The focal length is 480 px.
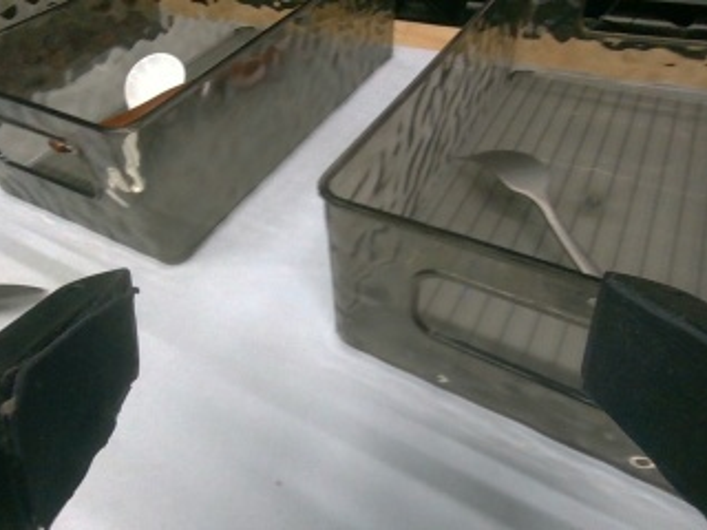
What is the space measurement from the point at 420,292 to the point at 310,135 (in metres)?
0.182

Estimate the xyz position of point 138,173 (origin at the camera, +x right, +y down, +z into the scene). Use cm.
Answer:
(-8.7, -3.7, 18.6)

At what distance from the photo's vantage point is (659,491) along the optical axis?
0.157 metres

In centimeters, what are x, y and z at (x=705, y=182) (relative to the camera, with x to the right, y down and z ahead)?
(17.6, -4.2, 25.7)

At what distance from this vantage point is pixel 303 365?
0.620 ft

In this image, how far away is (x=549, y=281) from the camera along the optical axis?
0.395 feet

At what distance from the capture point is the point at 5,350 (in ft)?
0.183

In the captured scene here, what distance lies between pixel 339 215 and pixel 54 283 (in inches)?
6.47

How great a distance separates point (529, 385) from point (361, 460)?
60 millimetres

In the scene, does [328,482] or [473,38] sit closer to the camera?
[328,482]

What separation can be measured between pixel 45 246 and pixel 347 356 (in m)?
0.173

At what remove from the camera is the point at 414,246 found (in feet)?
0.443

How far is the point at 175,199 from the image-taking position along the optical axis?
0.685 ft

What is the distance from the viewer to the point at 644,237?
23.1 centimetres

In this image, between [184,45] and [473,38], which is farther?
[184,45]

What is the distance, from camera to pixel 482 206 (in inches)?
9.75

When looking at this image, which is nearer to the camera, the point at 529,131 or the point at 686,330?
the point at 686,330

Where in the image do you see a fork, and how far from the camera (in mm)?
[533, 188], 223 mm
